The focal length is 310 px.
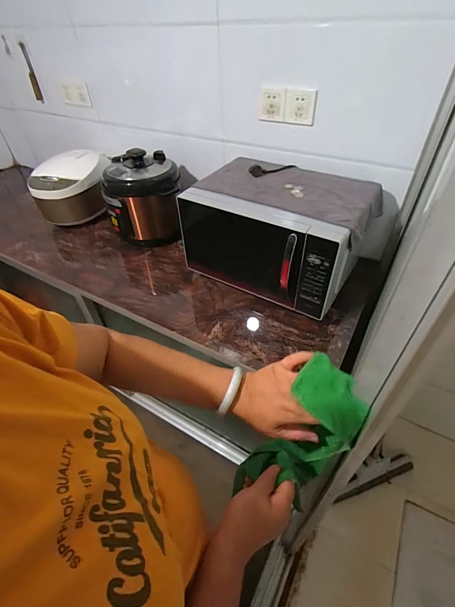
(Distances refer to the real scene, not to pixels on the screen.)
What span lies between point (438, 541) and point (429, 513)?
8.6 centimetres

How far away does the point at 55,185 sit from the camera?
1.13 metres

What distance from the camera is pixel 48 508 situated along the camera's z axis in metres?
0.21

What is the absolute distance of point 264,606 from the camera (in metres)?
0.96

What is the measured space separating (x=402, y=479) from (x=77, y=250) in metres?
1.58

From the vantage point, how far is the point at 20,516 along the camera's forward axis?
0.635ft

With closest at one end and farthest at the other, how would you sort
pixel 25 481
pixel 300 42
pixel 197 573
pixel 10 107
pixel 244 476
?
pixel 25 481, pixel 197 573, pixel 244 476, pixel 300 42, pixel 10 107

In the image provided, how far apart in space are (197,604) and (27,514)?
232mm

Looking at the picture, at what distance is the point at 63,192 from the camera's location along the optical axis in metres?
1.14

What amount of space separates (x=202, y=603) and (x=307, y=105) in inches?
40.31

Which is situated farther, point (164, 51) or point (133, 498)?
point (164, 51)

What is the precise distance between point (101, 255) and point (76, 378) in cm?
90.3

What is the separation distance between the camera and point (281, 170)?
899 millimetres

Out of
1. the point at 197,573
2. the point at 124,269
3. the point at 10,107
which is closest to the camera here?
the point at 197,573

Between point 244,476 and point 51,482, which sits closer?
point 51,482

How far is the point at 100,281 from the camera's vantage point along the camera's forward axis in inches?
39.86

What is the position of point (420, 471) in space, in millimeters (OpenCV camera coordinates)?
(795, 690, 1272)

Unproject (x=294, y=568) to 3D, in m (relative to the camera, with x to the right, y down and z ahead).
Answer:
(0.223, 0.884, 1.035)

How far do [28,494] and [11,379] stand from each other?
0.271 feet

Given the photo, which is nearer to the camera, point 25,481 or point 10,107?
point 25,481

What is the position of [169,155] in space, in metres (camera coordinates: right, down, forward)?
(-0.223, -0.570, 1.194)

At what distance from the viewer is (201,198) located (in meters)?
0.80

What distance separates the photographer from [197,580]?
13.11 inches
